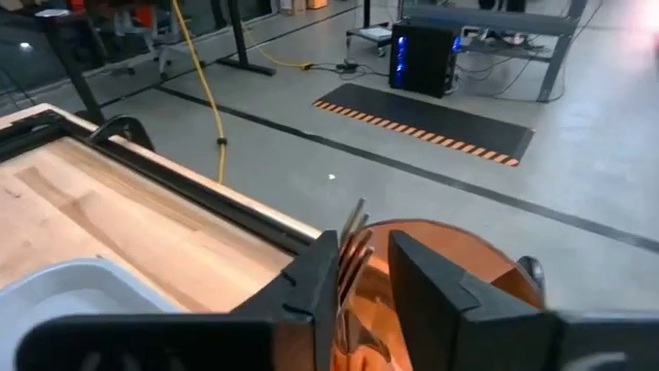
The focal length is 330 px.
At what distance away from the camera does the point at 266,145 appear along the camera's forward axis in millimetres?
2072

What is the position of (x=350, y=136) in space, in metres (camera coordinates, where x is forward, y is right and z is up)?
(2.136, 0.095, 0.313)

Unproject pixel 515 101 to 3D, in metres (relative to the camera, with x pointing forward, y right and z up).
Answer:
(2.444, 1.319, 0.618)

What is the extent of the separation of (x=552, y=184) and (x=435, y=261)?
1.958m

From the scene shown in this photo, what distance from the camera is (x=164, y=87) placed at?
282.1 cm

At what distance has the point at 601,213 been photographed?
5.059ft

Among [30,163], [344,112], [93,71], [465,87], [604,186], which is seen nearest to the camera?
[30,163]

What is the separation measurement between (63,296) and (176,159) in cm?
182.8

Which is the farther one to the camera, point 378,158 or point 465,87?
point 465,87

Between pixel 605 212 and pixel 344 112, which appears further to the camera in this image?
pixel 344 112

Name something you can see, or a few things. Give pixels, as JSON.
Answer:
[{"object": "cup", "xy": [453, 241]}]

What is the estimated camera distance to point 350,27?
408.2 cm

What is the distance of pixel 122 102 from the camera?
259.5cm

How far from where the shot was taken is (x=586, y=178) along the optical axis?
1736mm

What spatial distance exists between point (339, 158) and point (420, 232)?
1.812 meters

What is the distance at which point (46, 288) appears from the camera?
1.004 feet

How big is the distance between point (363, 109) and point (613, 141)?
155.2 centimetres

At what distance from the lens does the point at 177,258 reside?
34.5 centimetres
